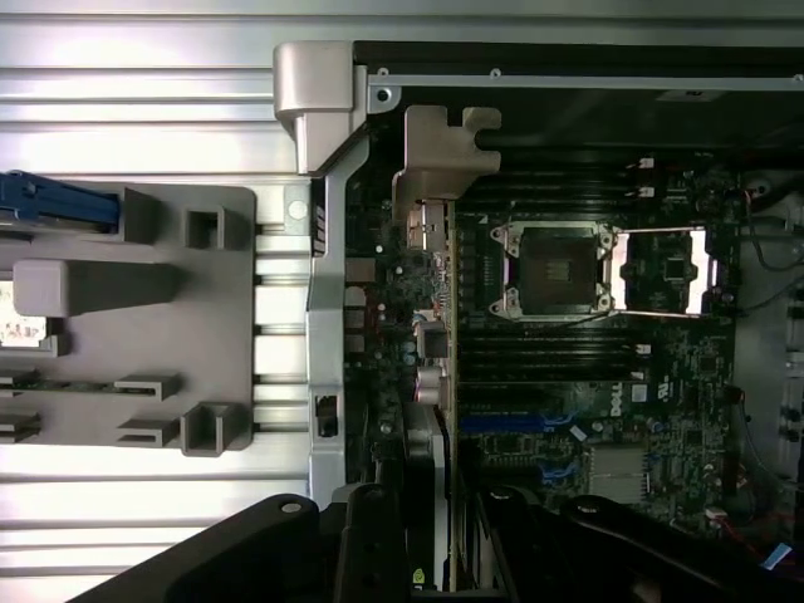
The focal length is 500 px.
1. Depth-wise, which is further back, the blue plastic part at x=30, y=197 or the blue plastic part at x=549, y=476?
the blue plastic part at x=549, y=476
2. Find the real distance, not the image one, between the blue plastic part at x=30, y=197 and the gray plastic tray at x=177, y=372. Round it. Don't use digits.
seventeen centimetres
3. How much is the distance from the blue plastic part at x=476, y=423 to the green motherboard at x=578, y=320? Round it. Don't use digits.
eleven centimetres
